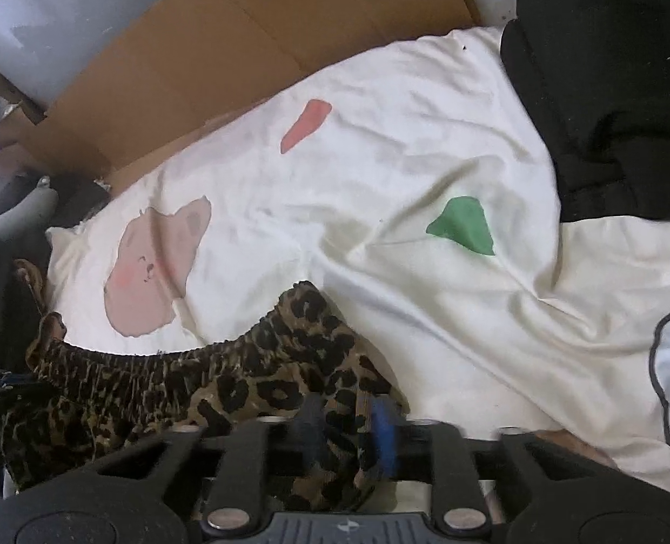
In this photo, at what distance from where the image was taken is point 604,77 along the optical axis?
205 millimetres

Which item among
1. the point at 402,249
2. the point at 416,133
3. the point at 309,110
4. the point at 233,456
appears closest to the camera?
the point at 233,456

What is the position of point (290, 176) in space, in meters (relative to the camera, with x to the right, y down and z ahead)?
(-0.043, -0.092, 0.377)

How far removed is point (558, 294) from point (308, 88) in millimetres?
369

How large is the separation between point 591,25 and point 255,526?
1.242 ft

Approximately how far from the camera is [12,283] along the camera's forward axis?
506 millimetres

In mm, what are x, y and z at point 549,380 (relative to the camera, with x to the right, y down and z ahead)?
(106, 52, 173)

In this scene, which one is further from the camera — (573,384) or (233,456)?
(573,384)

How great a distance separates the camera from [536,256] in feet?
0.690

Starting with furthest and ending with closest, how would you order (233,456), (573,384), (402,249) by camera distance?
(402,249)
(573,384)
(233,456)

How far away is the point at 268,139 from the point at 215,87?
7.27 inches

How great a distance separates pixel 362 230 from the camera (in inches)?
11.38

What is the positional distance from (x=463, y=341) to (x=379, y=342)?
0.055 meters

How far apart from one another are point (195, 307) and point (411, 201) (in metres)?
0.216

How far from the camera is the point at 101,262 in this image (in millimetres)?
524

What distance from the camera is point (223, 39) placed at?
1.471 feet

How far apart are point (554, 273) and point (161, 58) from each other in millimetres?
570

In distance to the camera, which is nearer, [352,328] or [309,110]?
[352,328]

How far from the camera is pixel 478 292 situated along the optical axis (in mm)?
220

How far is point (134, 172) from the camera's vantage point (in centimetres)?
68.4

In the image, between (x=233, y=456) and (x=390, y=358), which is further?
(x=390, y=358)

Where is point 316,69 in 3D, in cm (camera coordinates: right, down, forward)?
(-2.5, -26.2, 46.9)

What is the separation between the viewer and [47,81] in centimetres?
55.2
